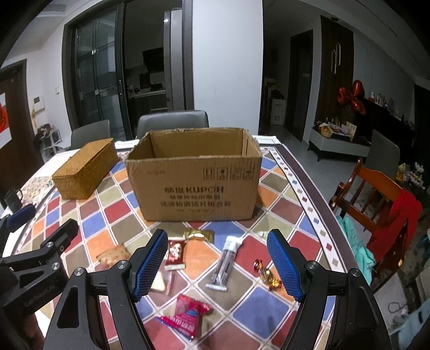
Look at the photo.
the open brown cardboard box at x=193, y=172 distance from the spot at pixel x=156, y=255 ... 17.9 cm
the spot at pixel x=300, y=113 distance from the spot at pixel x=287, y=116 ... 51.5 cm
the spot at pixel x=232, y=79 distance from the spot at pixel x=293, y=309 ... 148.0 cm
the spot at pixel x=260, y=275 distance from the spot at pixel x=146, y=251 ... 21.5 cm
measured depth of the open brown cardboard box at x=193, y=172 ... 25.9 cm
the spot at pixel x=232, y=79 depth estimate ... 119.4 cm
